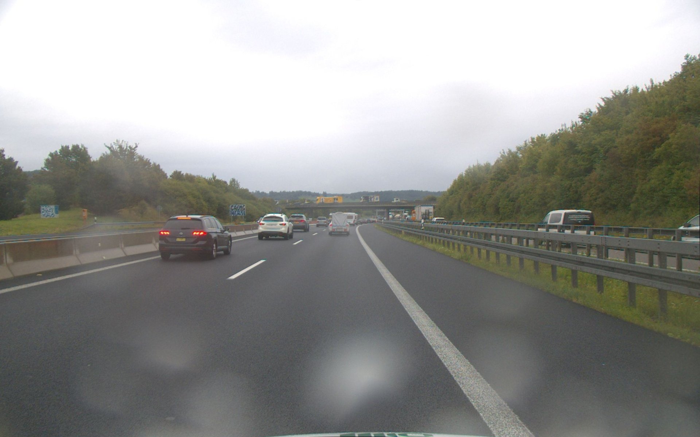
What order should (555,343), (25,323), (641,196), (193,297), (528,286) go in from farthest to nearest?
(641,196)
(528,286)
(193,297)
(25,323)
(555,343)

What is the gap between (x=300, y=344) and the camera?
282 inches

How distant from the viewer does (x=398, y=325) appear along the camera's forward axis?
8.34 meters

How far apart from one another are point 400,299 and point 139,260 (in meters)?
11.5

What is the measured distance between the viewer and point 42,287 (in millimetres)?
12377

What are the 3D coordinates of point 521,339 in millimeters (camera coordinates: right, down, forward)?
(2129, 1529, 7571)

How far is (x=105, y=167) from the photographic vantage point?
7019 centimetres

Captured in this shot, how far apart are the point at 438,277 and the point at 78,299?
27.8 feet

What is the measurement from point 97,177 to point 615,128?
5732 centimetres

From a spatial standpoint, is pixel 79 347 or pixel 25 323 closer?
pixel 79 347

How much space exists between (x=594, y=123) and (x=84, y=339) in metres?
56.5

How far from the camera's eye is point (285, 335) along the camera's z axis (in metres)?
7.69

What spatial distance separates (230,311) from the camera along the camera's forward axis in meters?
9.49

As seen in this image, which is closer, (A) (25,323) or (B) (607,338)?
(B) (607,338)

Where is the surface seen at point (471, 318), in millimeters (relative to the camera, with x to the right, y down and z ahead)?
(1772, 1515, 9016)

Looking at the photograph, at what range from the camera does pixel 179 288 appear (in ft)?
40.2

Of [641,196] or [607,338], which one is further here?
[641,196]

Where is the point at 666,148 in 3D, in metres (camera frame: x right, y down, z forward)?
(20.83, -4.26, 39.51)

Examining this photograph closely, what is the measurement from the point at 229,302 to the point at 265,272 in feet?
18.6

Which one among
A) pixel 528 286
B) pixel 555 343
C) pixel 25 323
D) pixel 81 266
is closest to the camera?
pixel 555 343

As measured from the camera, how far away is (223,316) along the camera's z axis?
894cm

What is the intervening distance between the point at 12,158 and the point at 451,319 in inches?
2736

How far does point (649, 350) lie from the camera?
6.91 metres
